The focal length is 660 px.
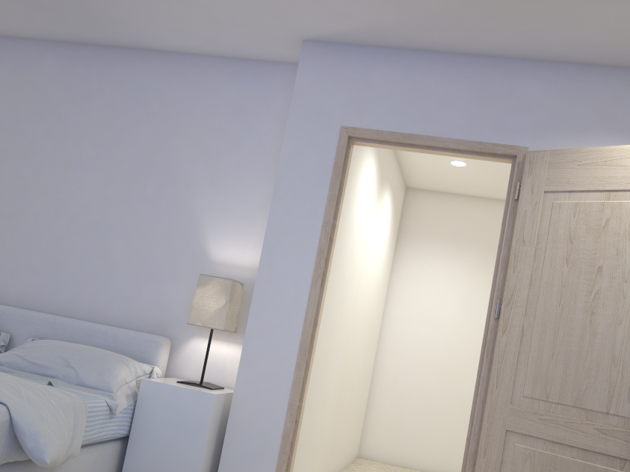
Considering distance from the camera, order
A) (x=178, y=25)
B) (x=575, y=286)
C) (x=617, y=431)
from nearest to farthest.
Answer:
(x=617, y=431) < (x=575, y=286) < (x=178, y=25)

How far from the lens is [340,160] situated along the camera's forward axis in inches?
135

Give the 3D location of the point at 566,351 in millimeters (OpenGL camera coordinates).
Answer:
(1084, -496, -2796)

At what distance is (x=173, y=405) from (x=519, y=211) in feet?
6.31

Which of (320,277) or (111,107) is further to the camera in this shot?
(111,107)

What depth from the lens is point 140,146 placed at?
404 centimetres

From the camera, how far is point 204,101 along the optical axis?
13.1 ft

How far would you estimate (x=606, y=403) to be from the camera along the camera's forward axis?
263 cm

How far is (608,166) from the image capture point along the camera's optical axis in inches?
113

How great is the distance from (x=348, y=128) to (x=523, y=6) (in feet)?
3.32

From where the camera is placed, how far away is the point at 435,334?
5.86 metres

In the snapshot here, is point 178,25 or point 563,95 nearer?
point 563,95

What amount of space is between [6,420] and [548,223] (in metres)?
2.38

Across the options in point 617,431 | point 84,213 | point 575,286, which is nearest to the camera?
point 617,431

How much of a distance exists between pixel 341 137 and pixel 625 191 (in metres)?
1.38

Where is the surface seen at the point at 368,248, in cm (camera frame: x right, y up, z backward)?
(38, -9, -469)

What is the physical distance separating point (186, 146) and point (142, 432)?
5.46ft

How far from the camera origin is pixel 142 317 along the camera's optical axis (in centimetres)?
382

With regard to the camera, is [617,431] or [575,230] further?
[575,230]

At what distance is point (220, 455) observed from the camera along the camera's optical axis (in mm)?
3404

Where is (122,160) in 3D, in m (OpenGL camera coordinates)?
(-1.15, 0.45, -4.04)

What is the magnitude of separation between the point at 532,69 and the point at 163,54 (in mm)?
2171

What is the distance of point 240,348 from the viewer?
144 inches
